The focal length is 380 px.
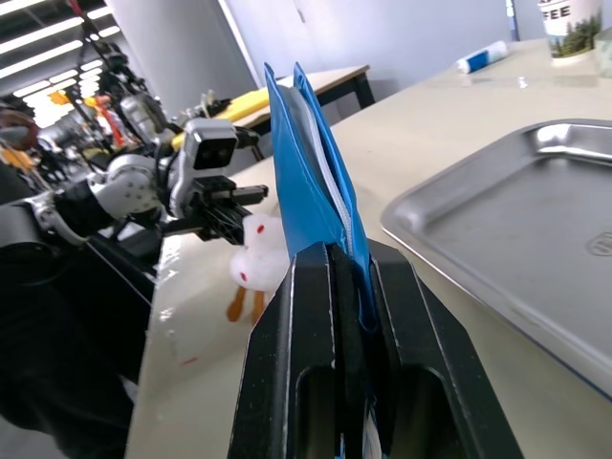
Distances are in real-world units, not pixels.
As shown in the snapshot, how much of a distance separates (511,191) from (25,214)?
1.551 feet

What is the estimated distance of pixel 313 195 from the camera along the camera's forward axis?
0.348 feet

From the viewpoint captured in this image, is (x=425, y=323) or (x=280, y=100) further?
(x=280, y=100)

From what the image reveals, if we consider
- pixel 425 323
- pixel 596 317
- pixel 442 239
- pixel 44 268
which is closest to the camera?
pixel 425 323

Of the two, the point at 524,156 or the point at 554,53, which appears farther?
the point at 554,53

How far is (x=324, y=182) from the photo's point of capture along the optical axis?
103 millimetres

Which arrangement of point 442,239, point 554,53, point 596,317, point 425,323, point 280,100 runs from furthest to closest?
1. point 554,53
2. point 442,239
3. point 596,317
4. point 280,100
5. point 425,323

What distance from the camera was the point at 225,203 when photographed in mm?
371

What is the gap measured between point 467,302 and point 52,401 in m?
0.94

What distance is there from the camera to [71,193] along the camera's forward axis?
40.1cm

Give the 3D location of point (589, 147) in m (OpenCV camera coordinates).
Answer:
(0.248, -0.067, 0.326)

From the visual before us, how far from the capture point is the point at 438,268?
260 mm

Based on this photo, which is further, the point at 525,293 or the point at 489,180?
the point at 489,180

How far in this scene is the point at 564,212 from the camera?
27.4 centimetres

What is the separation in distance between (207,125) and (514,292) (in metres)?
0.28

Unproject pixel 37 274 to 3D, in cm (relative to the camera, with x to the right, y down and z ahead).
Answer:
(-28.6, 5.4, 39.6)

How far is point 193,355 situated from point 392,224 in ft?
0.66

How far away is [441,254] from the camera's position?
280 millimetres

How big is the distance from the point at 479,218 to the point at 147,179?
32.9 centimetres

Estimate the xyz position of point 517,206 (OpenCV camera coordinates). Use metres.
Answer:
(0.171, -0.015, 0.302)

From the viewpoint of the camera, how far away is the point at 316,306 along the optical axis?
66 mm

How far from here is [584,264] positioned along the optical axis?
223 mm

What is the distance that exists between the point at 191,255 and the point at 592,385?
1.413 feet
